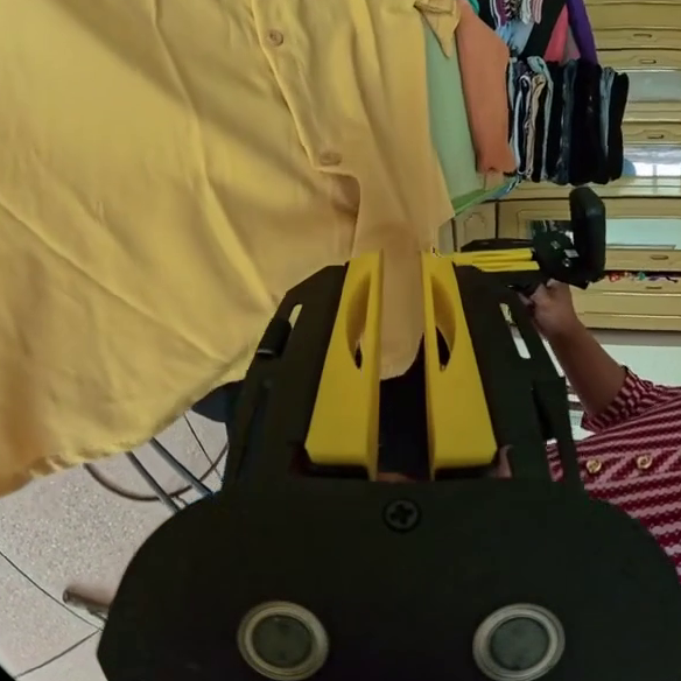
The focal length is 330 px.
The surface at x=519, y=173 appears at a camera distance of 81.6 cm.
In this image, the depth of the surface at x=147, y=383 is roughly 15.2 cm.
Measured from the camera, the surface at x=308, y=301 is 10.2 cm away.
